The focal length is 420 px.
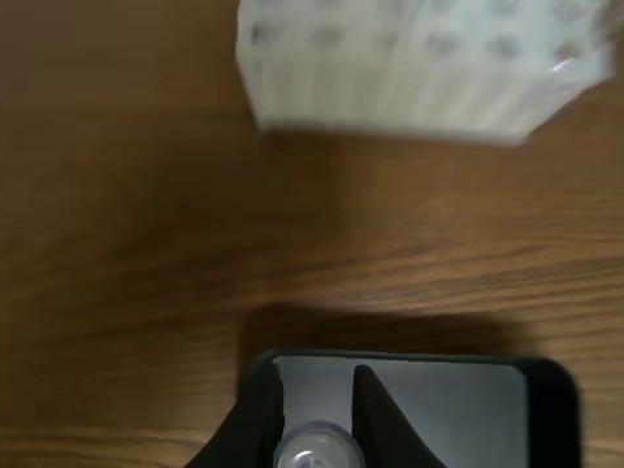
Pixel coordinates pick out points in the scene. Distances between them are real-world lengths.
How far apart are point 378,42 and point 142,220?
0.610ft

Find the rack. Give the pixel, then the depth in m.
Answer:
(428, 65), 0.216 m

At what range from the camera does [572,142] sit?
0.948ft

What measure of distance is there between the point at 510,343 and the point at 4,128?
0.37m

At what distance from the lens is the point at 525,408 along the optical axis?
254 millimetres

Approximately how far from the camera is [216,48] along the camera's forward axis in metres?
0.30

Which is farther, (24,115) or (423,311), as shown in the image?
(24,115)

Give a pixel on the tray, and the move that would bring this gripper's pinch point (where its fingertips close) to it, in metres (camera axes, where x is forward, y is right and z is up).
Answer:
(455, 402), offset (0.160, 0.087, -0.068)

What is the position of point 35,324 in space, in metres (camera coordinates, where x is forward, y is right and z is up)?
(0.272, -0.179, -0.058)

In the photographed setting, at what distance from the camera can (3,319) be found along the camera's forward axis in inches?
10.78

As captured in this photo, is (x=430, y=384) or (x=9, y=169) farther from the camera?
(x=9, y=169)

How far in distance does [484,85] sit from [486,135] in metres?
0.07

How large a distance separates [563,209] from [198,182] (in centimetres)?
24.8

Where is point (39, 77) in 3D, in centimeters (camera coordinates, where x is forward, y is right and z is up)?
(30.2, -19.5, 11.2)

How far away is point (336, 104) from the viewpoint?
0.866 ft

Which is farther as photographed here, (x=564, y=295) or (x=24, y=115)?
(x=24, y=115)

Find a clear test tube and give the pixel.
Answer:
(315, 450)

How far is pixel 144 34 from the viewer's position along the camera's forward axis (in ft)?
1.00

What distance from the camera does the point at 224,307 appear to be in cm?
27.2

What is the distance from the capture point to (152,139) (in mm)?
293
